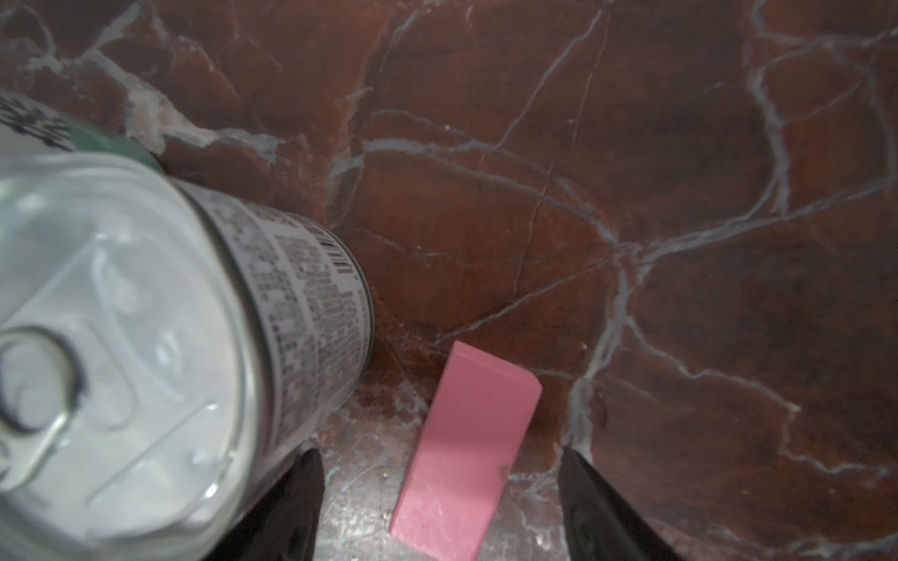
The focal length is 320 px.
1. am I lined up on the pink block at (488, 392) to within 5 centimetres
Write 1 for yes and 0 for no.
1
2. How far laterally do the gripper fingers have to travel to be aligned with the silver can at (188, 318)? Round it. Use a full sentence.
The left-right offset of the silver can at (188, 318) with respect to the end effector is 0.04 metres left.
